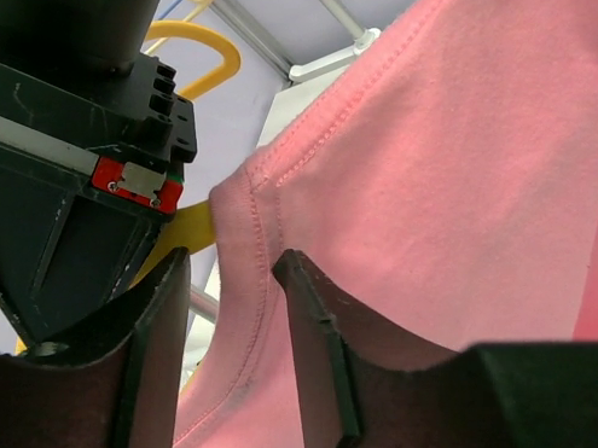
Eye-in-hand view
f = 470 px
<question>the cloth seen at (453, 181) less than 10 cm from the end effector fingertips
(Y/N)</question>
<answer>Y</answer>
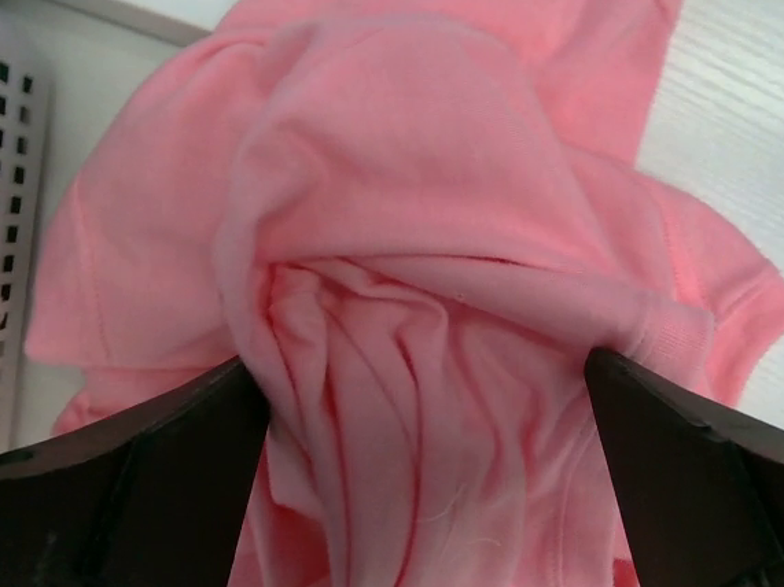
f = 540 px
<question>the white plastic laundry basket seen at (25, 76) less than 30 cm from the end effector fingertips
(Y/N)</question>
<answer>Y</answer>
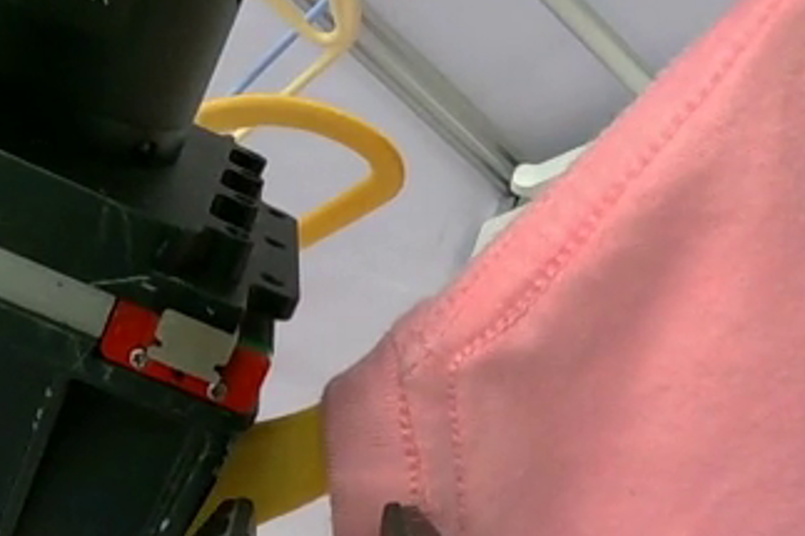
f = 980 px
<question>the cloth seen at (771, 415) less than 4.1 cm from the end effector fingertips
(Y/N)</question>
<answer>N</answer>
